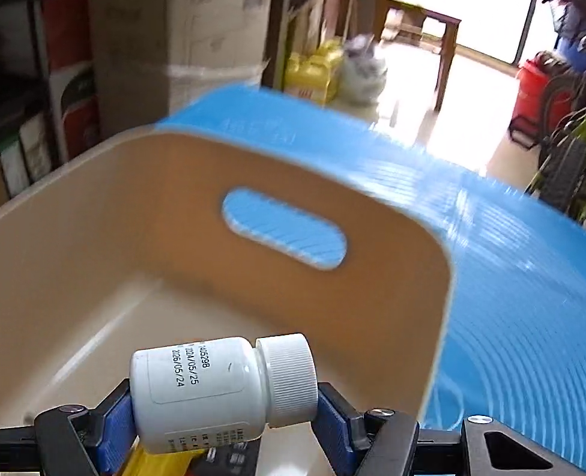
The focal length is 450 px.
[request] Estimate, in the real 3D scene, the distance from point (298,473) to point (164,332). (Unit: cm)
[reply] About 12.7cm
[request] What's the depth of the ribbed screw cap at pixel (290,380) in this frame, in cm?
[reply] About 11.7cm
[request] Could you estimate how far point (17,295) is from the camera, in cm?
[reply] About 20.5cm
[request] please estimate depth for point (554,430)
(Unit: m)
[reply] About 0.269m
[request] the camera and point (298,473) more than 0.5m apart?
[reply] No
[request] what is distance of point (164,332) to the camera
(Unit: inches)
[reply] About 11.2in
